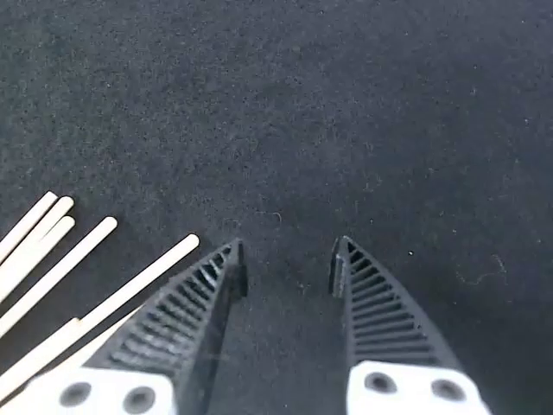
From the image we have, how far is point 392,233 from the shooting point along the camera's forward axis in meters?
0.171

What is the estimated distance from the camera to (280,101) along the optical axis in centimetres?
19.4

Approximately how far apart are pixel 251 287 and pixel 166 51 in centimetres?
13.1

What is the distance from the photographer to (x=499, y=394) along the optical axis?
0.497 ft

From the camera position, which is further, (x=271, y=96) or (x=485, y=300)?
(x=271, y=96)

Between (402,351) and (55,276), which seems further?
(55,276)

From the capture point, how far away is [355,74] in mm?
194

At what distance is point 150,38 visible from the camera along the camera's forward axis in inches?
8.32

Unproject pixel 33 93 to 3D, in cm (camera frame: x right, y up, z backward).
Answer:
(-12.6, 5.8, -20.9)

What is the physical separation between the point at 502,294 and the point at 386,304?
3.52 inches

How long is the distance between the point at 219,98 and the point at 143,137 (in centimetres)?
4.2

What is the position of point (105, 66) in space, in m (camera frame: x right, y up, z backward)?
(-0.088, 0.072, -0.209)

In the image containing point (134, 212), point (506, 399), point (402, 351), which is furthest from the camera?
point (134, 212)

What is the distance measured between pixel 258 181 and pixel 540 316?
129mm

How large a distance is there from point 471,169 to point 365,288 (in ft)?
0.323

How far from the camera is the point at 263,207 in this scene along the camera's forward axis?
17.9 cm

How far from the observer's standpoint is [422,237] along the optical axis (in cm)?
17.0

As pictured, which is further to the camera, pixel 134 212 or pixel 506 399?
pixel 134 212

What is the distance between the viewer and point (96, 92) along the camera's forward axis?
205mm

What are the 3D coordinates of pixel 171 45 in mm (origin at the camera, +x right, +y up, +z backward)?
(-53, 83, -209)

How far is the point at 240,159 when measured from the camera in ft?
0.613

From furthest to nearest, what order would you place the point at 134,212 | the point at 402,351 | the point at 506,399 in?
1. the point at 134,212
2. the point at 506,399
3. the point at 402,351

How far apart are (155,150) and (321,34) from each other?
10.3 centimetres
